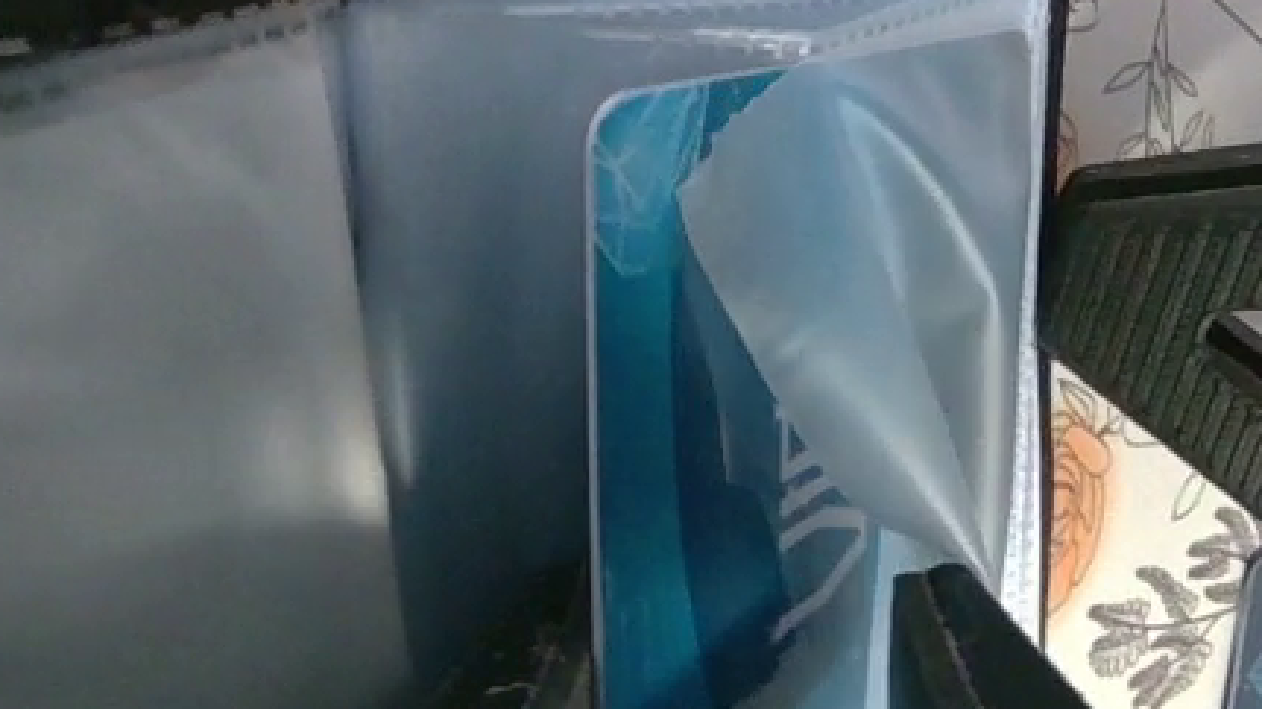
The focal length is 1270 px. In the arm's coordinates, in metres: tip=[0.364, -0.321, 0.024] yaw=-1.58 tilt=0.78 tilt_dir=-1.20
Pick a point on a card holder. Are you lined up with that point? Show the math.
Card holder: pixel (42, 355)
Where the gripper would land if it went straight down: (747, 627)
Offset right in the image ≈ -0.043 m
Offset up in the image ≈ 0.028 m
Image right, in the arm's axes = (cos(yaw), sin(yaw)) = (cos(-1.58), sin(-1.58)) = (-0.009, -1.000)
Image up, in the arm's axes = (-sin(yaw), cos(yaw)) = (1.000, -0.009)
Move = offset right * image right + offset up * image up = -0.043 * (-0.009, -1.000) + 0.028 * (1.000, -0.009) = (0.028, 0.043) m
New position = tip + move = (0.364, -0.321) + (0.028, 0.043) = (0.392, -0.278) m
Distance to move = sqrt(0.028^2 + 0.043^2) = 0.051 m
Lined up (within 0.02 m)? 0.051 >= 0.02, so no
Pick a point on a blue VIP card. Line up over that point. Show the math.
Blue VIP card: pixel (733, 546)
Where the gripper would land if it went straight down: (747, 627)
Offset right in the image ≈ -0.001 m
Offset up in the image ≈ 0.006 m
Image right, in the arm's axes = (cos(yaw), sin(yaw)) = (cos(-1.58), sin(-1.58)) = (-0.009, -1.000)
Image up, in the arm's axes = (-sin(yaw), cos(yaw)) = (1.000, -0.009)
Move = offset right * image right + offset up * image up = -0.001 * (-0.009, -1.000) + 0.006 * (1.000, -0.009) = (0.006, 0.001) m
New position = tip + move = (0.364, -0.321) + (0.006, 0.001) = (0.370, -0.320) m
Distance to move = sqrt(0.006^2 + 0.001^2) = 0.006 m
Lined up before moving (within 0.02 m)? 0.006 < 0.02, so yes
